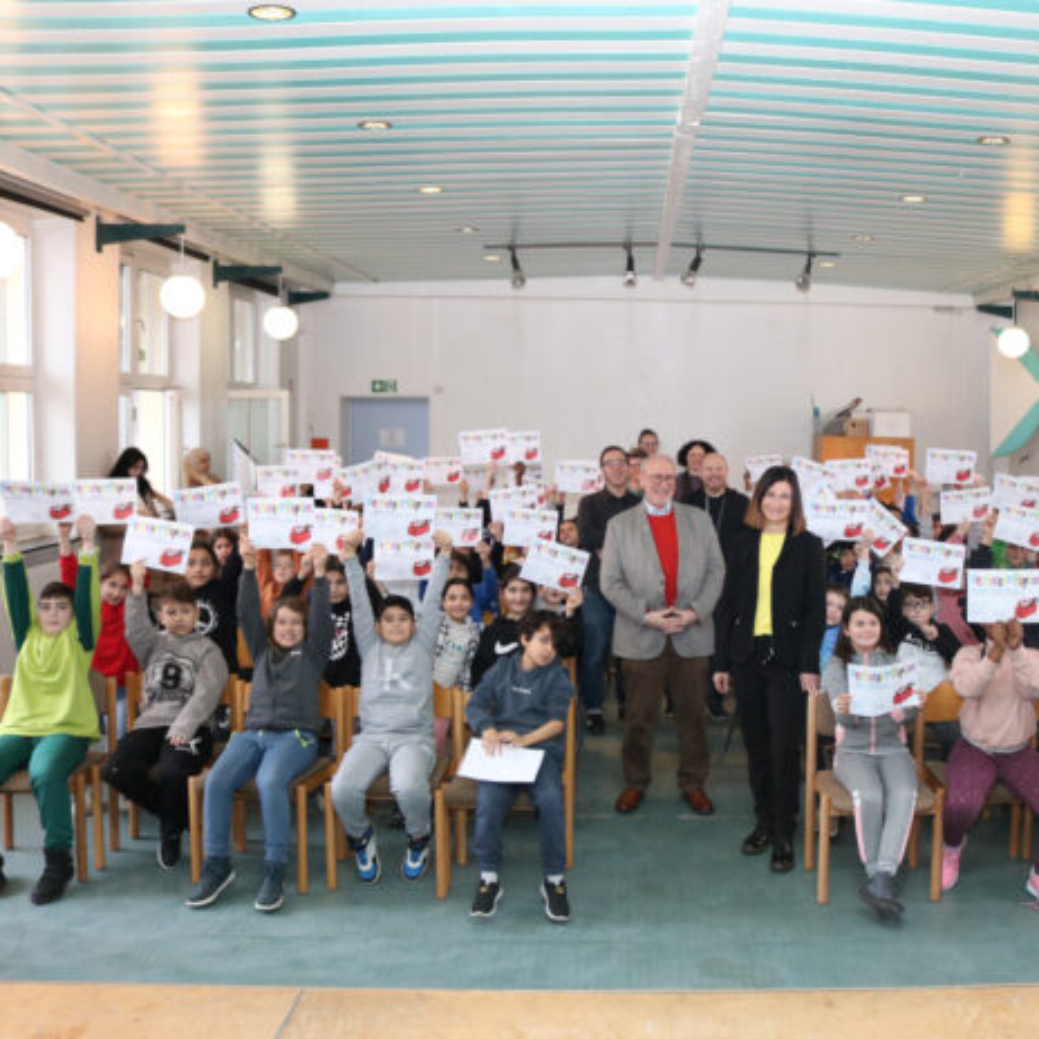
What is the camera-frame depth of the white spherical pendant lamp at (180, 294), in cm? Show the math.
Opposite edges: (159, 298), (207, 298)
Actual span across the view: about 29.9 cm
Span in the image = 207 - 159 = 48 px
Focal length: about 1250 px
Depth = focal length * actual span / span in the image = 1250 * 29.9 / 48 = 778.6 cm
